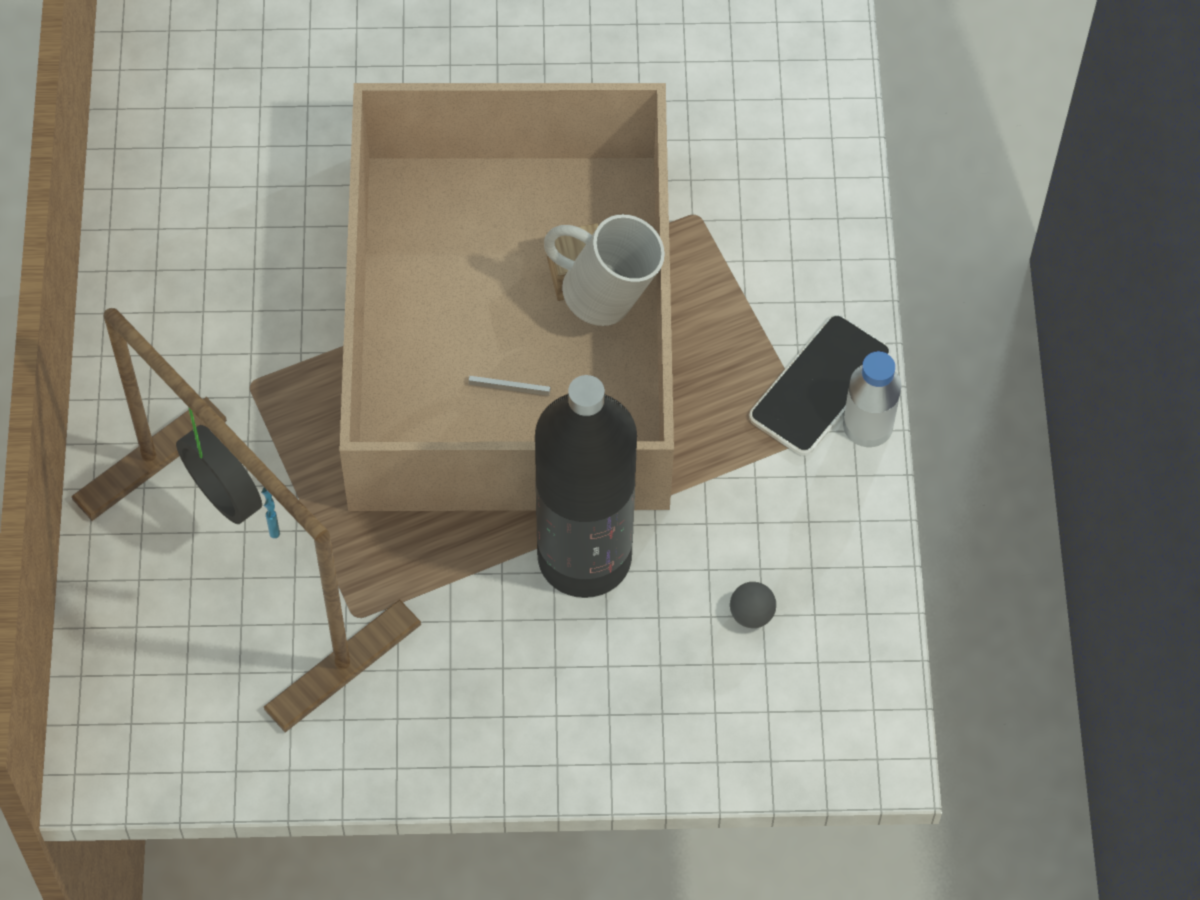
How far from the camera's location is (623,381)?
2820mm

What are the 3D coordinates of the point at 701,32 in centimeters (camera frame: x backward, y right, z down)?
(-301.8, 10.4, -42.7)

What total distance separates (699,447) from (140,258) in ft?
1.906

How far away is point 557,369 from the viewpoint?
2826 mm

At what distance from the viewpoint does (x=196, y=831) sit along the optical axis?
2.617 metres

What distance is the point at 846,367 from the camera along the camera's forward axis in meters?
2.824

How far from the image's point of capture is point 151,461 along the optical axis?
276.5cm

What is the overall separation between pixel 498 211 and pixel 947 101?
103.5 centimetres

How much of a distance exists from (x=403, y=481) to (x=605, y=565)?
20.3 centimetres

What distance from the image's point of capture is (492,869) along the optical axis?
327.4cm

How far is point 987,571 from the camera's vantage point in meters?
3.453

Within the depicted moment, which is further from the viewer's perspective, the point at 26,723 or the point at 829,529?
the point at 829,529

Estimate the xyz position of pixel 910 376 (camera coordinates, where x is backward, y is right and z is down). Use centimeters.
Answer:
(-357.5, 37.6, -8.9)

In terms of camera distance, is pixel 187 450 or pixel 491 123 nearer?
pixel 187 450

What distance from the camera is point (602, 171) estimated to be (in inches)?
115.47

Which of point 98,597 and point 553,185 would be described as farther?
point 553,185

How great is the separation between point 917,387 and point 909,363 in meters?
0.034

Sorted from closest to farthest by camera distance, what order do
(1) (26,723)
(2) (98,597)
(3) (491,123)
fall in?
(1) (26,723), (2) (98,597), (3) (491,123)

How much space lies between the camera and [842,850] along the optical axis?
328.8cm

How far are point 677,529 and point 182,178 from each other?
0.621 m

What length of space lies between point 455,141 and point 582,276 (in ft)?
0.826

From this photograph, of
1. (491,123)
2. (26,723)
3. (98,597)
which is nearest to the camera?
(26,723)

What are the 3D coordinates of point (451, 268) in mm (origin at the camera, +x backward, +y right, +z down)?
(-2878, -145, -177)
